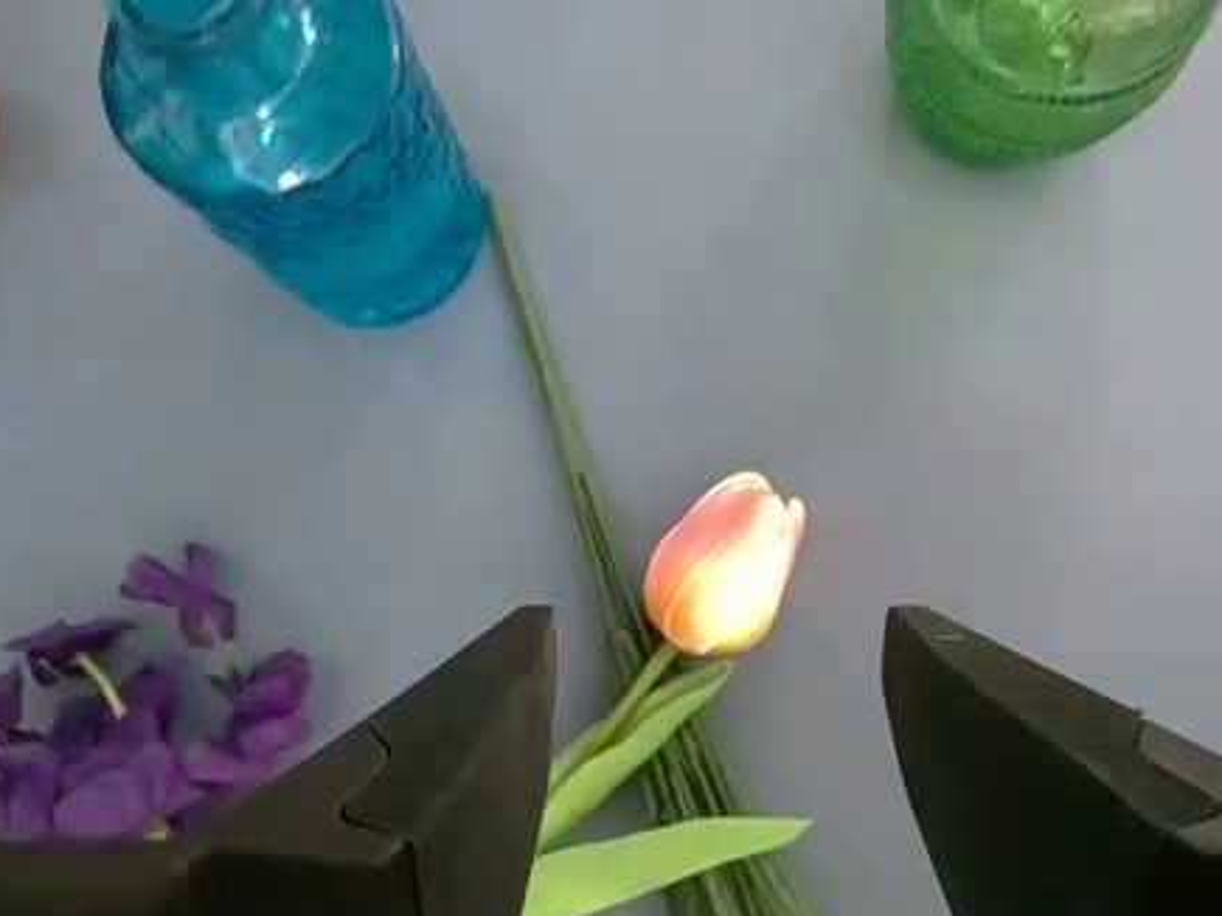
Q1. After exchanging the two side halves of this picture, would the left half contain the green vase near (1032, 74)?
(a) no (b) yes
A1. b

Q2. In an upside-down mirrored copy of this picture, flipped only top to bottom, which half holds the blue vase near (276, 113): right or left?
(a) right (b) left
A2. b

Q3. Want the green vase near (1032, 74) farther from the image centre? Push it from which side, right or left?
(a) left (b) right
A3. a

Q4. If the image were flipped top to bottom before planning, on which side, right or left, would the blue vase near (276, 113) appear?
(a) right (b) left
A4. b

